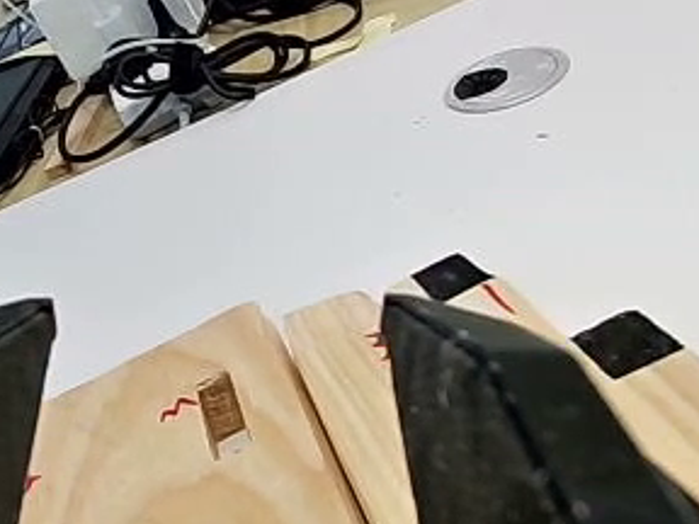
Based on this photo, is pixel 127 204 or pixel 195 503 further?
pixel 127 204

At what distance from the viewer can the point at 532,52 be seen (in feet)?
1.318

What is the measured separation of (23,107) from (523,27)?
451mm

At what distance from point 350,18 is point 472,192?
0.300 metres

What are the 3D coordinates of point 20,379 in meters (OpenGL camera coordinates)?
(-0.039, -0.014, -0.083)

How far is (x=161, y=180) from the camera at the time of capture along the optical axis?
445 mm

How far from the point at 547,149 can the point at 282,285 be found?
0.408 ft

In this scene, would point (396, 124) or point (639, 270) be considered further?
point (396, 124)

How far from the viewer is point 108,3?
57.6cm

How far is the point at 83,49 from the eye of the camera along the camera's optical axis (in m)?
0.603

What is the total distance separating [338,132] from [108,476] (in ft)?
0.801

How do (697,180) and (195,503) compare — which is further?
(697,180)

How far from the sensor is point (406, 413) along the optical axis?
0.313ft

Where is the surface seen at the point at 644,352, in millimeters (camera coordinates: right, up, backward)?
(78, -25, -219)

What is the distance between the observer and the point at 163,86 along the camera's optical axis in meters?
0.506

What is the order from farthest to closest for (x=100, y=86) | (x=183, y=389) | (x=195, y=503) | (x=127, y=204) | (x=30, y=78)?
1. (x=30, y=78)
2. (x=100, y=86)
3. (x=127, y=204)
4. (x=183, y=389)
5. (x=195, y=503)

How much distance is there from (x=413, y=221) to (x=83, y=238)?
208 mm

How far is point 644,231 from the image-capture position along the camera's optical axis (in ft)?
0.888

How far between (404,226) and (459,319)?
231 mm

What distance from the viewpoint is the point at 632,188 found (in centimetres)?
29.2

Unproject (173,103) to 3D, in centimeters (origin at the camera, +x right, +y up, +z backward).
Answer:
(-12.9, 11.7, -52.9)

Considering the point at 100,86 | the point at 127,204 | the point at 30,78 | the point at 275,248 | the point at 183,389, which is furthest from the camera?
the point at 30,78

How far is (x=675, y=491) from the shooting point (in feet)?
0.212
